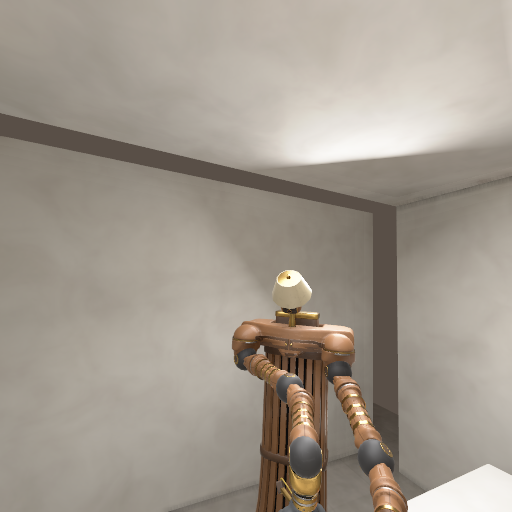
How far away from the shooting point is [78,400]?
188.4cm

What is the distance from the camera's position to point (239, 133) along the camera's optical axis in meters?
1.618

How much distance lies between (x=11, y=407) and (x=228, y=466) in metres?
1.678

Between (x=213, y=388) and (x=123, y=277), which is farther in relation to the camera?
(x=213, y=388)

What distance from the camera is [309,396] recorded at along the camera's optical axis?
0.911m

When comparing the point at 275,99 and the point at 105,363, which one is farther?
the point at 105,363

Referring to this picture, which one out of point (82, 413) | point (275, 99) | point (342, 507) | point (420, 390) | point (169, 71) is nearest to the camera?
point (169, 71)

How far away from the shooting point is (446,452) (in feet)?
7.484

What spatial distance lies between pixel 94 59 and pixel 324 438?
6.819ft

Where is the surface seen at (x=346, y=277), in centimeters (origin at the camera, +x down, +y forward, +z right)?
(24.3, 303.1, 102.3)

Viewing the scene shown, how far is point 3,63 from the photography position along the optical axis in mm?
1154

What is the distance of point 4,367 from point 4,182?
3.984 ft

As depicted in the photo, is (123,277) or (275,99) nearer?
(275,99)

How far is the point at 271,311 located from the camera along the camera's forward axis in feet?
8.498

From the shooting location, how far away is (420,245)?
2.634m

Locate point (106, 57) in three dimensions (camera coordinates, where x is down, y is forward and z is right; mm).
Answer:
(-813, 1099, -613)

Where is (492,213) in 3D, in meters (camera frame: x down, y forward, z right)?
(-0.337, 2.127, 1.875)

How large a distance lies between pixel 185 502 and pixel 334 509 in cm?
119.7

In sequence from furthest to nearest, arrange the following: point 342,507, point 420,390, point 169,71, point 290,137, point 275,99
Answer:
1. point 420,390
2. point 342,507
3. point 290,137
4. point 275,99
5. point 169,71

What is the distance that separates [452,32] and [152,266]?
6.987 ft

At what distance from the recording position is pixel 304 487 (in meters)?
0.614

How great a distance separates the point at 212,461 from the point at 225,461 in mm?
119

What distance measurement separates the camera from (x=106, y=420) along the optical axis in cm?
194.7
